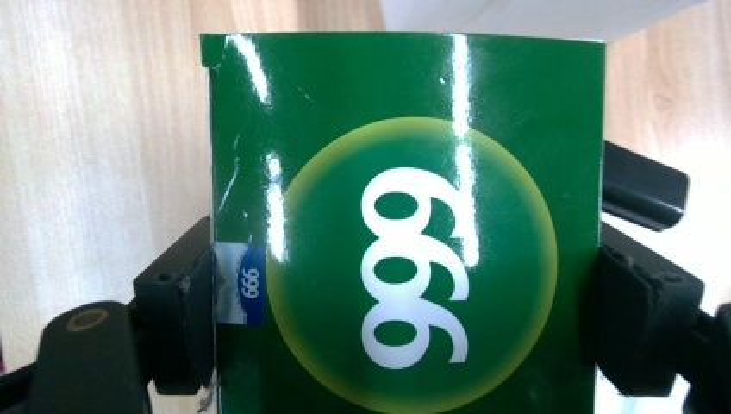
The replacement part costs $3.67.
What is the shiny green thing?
It is a box with a printed circle and white digits on its face.

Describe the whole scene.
A shiny printed box fills the middle of the view, with black gripper parts on its left and right. Behind it is a pale wood-grain surface, and part of a white object shows at the top.

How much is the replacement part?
The replacement part costs $3.67.

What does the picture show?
A black gripper holds a glossy box with a circle and digits printed on it, above a light wood-grain surface.

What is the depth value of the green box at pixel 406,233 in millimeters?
It's 73mm away.

